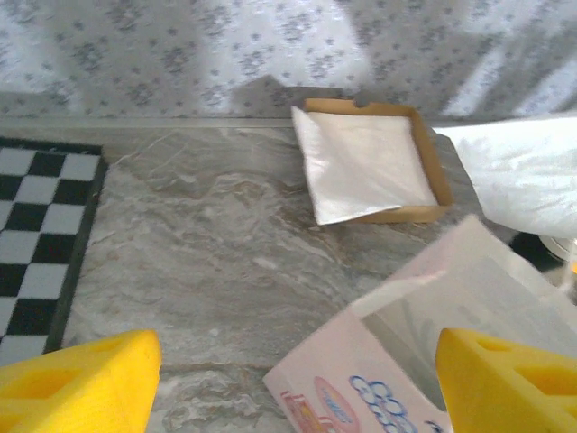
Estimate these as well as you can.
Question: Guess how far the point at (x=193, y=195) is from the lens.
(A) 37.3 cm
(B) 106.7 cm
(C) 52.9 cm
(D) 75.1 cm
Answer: C

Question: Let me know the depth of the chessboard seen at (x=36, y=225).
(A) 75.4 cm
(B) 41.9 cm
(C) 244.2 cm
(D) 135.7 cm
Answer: B

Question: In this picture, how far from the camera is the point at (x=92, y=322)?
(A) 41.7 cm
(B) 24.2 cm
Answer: A

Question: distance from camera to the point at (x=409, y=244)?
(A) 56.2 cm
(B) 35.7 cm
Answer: A

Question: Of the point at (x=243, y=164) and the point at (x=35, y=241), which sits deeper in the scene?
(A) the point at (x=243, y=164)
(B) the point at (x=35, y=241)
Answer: A

